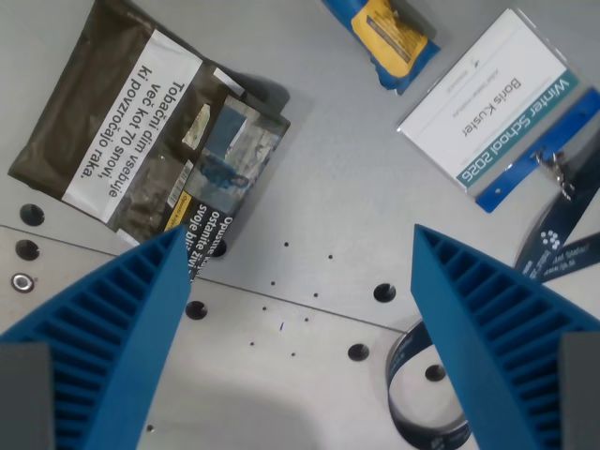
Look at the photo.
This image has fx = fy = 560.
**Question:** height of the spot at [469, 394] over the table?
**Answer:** 29.8 cm

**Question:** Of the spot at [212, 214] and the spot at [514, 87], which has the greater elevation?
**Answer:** the spot at [212, 214]

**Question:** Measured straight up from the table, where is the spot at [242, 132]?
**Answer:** 2.7 cm

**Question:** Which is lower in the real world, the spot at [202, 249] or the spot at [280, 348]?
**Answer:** the spot at [280, 348]

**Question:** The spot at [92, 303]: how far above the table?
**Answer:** 29.3 cm

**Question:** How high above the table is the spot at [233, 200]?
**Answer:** 3.6 cm

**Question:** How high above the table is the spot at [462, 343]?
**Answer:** 29.2 cm

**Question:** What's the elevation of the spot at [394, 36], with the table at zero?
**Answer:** 3.1 cm

